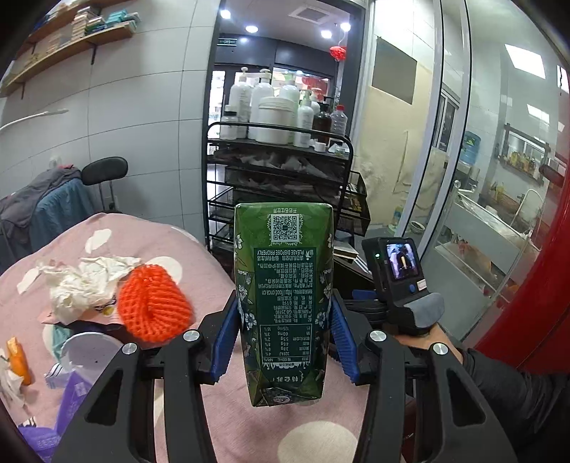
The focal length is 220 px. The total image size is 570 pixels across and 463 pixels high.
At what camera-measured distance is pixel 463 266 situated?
0.858 meters

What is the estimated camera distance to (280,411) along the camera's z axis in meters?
0.141

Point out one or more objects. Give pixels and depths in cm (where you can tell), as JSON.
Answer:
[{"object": "black wire rack", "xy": [278, 185]}, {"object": "purple bag", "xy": [71, 395]}, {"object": "orange foam net", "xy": [153, 307]}, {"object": "small lit screen", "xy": [402, 259], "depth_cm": 23.4}, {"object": "pink spotted tablecloth", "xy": [198, 257], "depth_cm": 32.5}, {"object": "green drink carton", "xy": [285, 299], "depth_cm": 9.5}]

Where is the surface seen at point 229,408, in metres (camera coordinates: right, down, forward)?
(-0.047, 0.141, 0.137)

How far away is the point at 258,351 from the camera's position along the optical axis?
97 mm

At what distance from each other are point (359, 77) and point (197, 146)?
120.7 centimetres

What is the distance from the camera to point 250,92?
65.0cm

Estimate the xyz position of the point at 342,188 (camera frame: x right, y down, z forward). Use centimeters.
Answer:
(16.5, -14.8, 61.2)

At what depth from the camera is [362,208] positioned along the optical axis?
26.32 inches

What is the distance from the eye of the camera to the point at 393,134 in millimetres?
1521

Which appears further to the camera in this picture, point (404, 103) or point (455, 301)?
point (404, 103)

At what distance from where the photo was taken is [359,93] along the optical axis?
1243 mm

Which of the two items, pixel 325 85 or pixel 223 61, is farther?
pixel 325 85

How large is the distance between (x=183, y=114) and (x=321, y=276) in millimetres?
1264

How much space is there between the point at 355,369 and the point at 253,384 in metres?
0.066

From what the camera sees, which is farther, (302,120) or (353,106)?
(353,106)

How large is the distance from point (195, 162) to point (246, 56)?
3590 millimetres

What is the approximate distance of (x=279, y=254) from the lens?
3.70 inches
